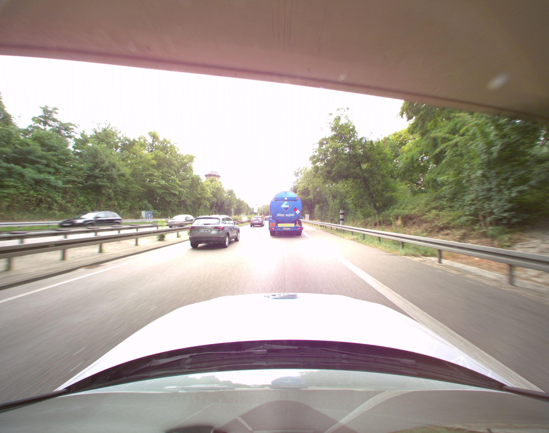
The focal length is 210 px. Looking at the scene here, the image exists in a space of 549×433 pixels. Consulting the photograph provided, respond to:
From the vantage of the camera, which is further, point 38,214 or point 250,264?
point 38,214

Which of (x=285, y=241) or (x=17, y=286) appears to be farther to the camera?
(x=285, y=241)

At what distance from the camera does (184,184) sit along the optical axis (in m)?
44.3

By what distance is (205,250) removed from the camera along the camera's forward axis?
942 centimetres

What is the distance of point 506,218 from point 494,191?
1.14 meters

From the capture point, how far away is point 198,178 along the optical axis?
50.9 meters

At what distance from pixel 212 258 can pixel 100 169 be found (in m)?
28.1

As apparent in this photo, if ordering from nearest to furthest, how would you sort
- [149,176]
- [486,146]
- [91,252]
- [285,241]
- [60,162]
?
1. [91,252]
2. [486,146]
3. [285,241]
4. [60,162]
5. [149,176]

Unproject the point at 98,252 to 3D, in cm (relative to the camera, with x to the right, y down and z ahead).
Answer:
(-705, 144, 806)

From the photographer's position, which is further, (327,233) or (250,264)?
(327,233)

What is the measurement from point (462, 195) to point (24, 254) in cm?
1626

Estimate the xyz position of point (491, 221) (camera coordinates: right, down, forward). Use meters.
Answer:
(8.98, 0.25, 8.65)

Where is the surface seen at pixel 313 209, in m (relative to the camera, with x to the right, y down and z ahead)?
(8.99, -1.36, 52.20)

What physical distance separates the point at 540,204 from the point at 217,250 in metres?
14.0

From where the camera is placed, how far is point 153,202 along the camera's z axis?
41.2m

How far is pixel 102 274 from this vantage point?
552 centimetres

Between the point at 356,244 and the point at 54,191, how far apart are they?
30899mm

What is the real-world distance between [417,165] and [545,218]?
29.3 feet

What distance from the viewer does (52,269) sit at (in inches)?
226

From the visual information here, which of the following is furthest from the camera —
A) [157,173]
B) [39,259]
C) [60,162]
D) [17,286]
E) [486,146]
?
[157,173]

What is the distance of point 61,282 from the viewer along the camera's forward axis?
479 cm

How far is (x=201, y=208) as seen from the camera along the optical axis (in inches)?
2571

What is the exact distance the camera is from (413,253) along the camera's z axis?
25.7ft
